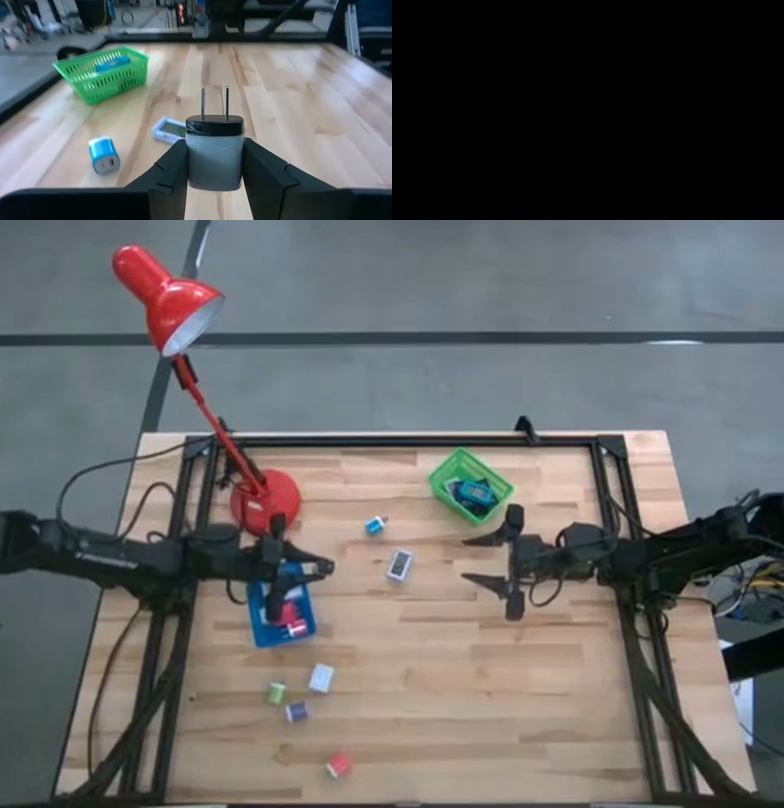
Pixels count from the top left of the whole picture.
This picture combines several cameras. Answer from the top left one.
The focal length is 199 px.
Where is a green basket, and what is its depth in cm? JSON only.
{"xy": [105, 73], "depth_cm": 34.7}
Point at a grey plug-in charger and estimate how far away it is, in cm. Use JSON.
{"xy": [214, 160], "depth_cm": 8.7}
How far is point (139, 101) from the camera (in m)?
0.363
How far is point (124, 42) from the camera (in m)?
0.638
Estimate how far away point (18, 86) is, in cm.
223.4
